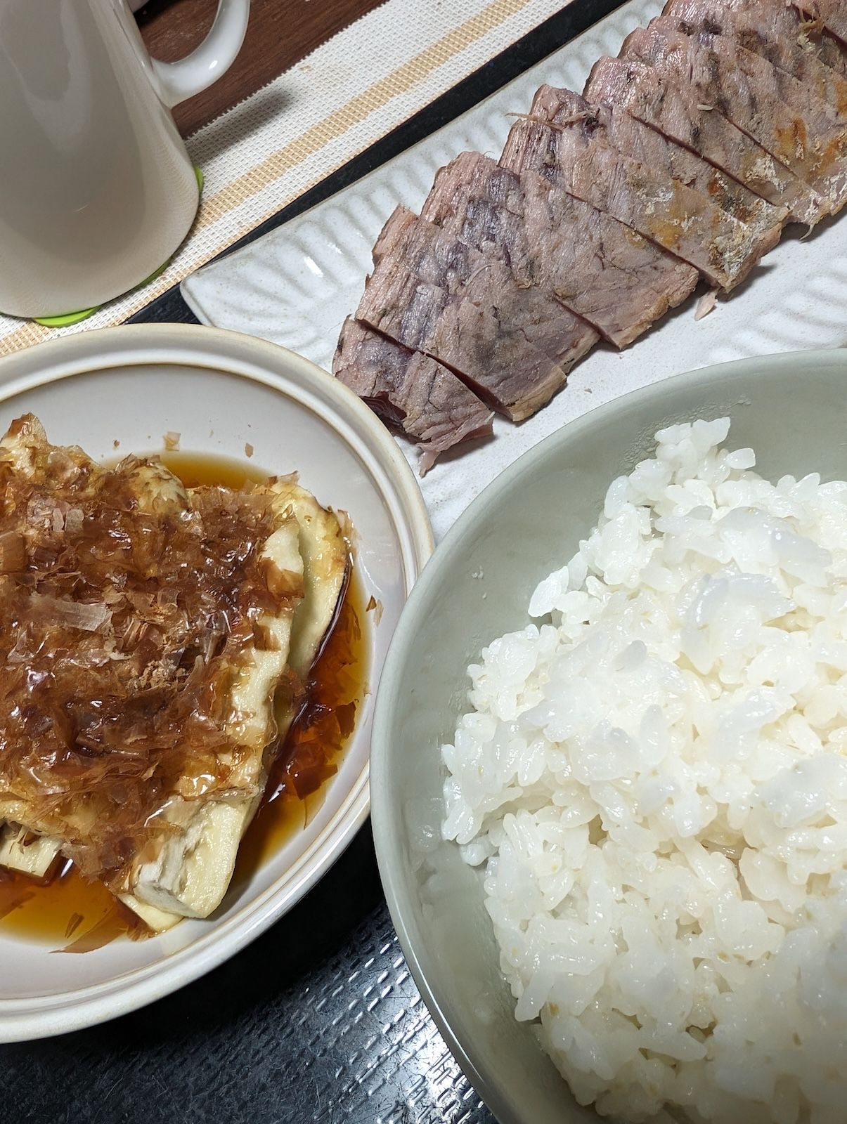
- please estimate depth for the spot at (526,405)
- Approximately 313mm.
- What's the depth to the slice of beef at (560,244)?
- Approximately 314mm.
- What's the distance to the spot at (232,471) from the camera position?
- Approximately 305mm.
- Depth of the spot at (763,147) minus depth of the spot at (708,770)?
- Approximately 103mm.
- Estimate the distance from the camera to the green base of pitcher at (97,308).
- Approximately 352mm.
- If you measured straight from the green base of pitcher at (97,308) to the slice of beef at (560,244) with a ruler, what would you get?
- Approximately 134mm.
